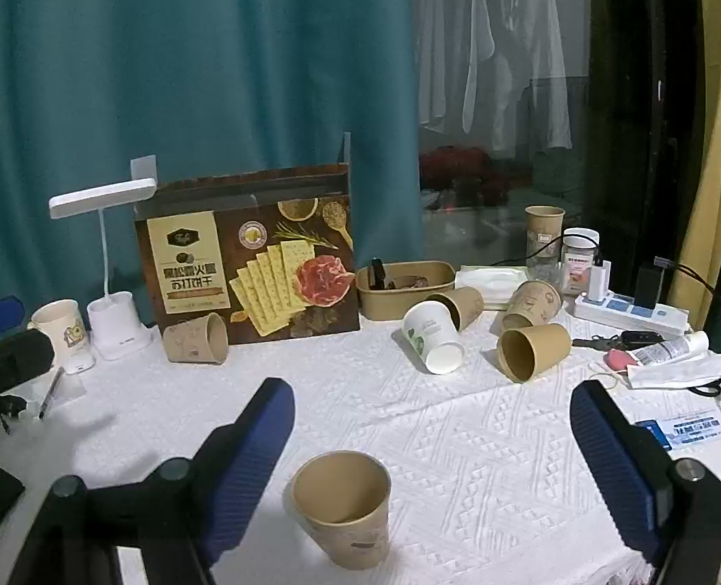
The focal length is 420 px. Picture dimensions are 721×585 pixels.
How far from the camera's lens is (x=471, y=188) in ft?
4.366

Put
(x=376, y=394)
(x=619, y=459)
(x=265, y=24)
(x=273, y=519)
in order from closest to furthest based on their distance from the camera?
(x=619, y=459) < (x=273, y=519) < (x=376, y=394) < (x=265, y=24)

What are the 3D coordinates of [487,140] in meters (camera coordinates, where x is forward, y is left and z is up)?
(1.371, -0.438, 0.538)

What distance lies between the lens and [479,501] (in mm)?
351

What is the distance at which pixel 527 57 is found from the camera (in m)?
1.282

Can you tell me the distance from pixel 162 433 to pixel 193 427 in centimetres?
4.4

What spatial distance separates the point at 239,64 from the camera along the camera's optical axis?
60.3 cm

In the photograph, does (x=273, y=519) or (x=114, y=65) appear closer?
(x=273, y=519)

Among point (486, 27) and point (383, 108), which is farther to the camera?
point (486, 27)

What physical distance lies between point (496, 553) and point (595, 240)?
0.571m

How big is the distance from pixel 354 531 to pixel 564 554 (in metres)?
0.182

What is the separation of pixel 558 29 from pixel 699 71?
0.617m

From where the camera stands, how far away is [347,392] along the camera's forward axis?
0.533m

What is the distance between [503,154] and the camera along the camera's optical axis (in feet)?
4.590

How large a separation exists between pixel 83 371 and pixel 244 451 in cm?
67.2

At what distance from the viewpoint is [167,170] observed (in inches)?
25.80

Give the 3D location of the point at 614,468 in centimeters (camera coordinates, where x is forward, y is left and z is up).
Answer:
(7.7, -5.6, -4.2)

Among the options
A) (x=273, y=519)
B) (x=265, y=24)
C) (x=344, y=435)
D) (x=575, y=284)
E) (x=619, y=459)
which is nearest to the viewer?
(x=619, y=459)

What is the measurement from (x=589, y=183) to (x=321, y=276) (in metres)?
1.051

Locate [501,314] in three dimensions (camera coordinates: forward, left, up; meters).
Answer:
(0.682, -0.235, -0.038)

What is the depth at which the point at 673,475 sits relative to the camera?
0.062 m

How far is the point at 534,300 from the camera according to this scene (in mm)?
583

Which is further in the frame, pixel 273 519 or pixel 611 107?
pixel 611 107
